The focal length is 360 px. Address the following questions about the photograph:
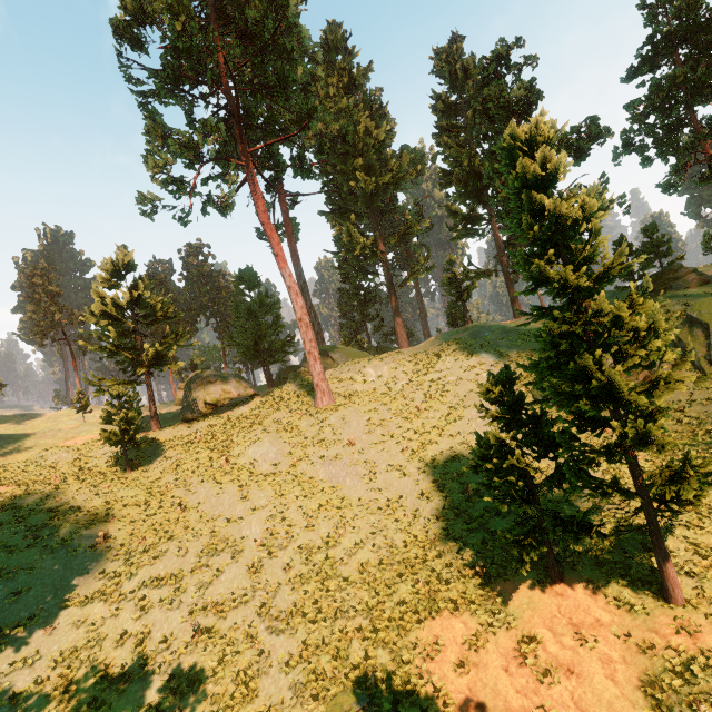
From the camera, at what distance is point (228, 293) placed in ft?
214

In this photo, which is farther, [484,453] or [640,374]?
[640,374]

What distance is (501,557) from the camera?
631 inches

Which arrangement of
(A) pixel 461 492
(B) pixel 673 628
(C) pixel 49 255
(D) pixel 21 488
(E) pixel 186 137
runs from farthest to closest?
(C) pixel 49 255, (E) pixel 186 137, (D) pixel 21 488, (A) pixel 461 492, (B) pixel 673 628

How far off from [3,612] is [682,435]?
3207cm

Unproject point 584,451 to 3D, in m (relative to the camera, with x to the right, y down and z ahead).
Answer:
(7.35, 3.06, 11.44)

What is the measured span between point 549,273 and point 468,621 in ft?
43.3

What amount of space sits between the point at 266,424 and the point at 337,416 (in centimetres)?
609

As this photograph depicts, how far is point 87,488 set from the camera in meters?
22.8

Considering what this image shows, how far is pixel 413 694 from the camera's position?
11.8 metres

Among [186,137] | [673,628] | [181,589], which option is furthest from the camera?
[186,137]

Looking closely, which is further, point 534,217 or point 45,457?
point 45,457

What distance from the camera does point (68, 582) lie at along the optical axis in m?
16.6

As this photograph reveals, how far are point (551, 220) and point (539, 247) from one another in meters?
2.01

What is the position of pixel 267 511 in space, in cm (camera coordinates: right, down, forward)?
(-498, 874, 2005)

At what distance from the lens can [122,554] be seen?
58.5 feet

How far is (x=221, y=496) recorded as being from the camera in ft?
68.5

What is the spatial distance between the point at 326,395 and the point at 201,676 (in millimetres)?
19224

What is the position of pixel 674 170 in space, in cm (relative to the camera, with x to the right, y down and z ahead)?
(2244, -1304, 2506)

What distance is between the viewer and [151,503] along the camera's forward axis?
68.9 feet

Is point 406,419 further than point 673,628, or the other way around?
point 406,419

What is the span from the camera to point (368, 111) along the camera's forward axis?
172ft

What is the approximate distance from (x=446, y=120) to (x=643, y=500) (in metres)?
54.8
